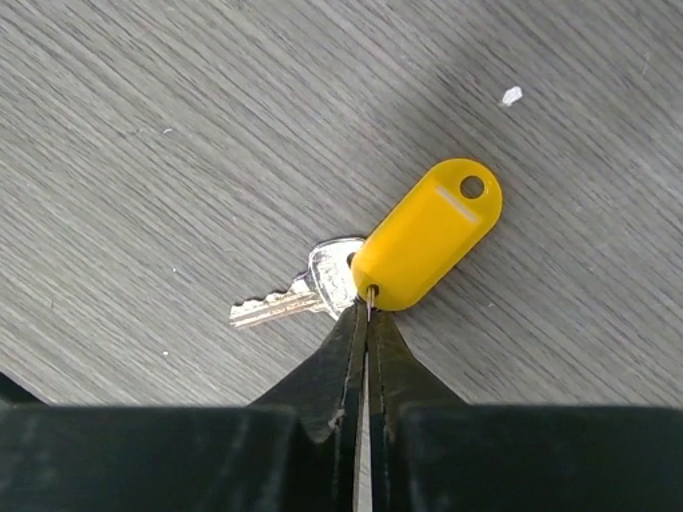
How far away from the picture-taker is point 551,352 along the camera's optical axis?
0.473ft

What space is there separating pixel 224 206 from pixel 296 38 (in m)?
0.050

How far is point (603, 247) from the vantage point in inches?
5.10

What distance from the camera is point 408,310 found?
15.0cm

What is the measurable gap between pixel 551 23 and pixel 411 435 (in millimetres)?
110

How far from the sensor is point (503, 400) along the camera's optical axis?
15.4 centimetres

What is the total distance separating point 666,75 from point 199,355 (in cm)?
15.4

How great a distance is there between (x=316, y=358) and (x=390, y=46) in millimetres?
75

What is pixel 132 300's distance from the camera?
17.3 centimetres

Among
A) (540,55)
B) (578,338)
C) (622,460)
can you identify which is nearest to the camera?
(622,460)

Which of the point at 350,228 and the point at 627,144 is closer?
the point at 627,144

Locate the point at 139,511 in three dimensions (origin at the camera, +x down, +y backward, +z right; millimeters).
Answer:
(15, -31, -12)

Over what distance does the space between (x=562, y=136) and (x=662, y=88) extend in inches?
0.92

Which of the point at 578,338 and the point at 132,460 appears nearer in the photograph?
the point at 132,460

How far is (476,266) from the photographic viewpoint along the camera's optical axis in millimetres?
140

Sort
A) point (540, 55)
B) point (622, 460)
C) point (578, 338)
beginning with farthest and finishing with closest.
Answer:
point (578, 338), point (540, 55), point (622, 460)

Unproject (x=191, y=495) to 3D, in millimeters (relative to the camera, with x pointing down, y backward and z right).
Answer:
(14, -32, -9)

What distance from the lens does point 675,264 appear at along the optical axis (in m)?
0.127

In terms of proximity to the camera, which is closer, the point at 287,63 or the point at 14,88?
the point at 287,63

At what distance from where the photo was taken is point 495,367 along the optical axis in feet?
0.494

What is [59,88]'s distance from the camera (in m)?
0.150

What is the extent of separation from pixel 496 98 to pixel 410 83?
21 millimetres

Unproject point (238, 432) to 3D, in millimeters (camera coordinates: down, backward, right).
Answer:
(11, -34, -7)
